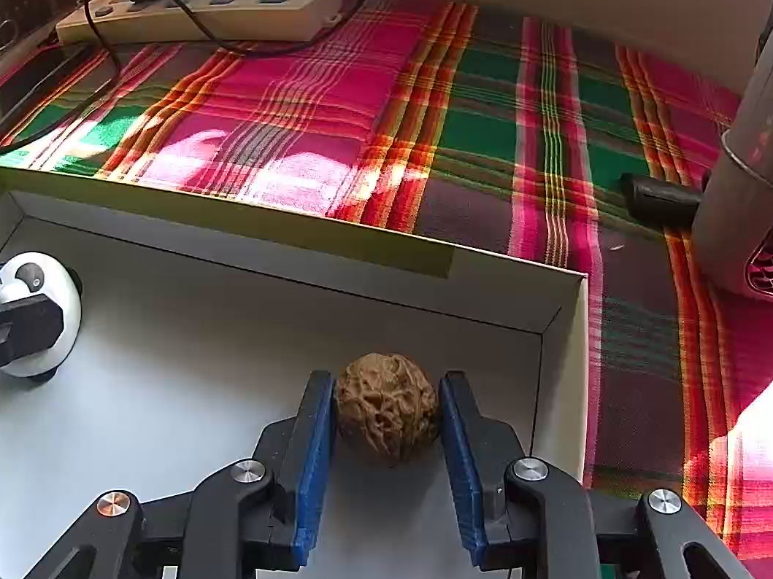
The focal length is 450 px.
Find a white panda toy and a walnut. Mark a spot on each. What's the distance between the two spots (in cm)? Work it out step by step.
White panda toy: at (31, 272), depth ~ 12.4 cm
Walnut: at (387, 413), depth ~ 10.3 cm
Gap across the image ~ 13.1 cm
Depth gap = 12.4 - 10.3 = 2.1 cm
Total distance = sqrt(gap across the image**2 + depth gap**2) = sqrt(13.1**2 + 2.1**2) = 13.3 cm
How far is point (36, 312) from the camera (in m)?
0.114
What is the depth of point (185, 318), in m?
0.142
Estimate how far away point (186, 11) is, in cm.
25.3
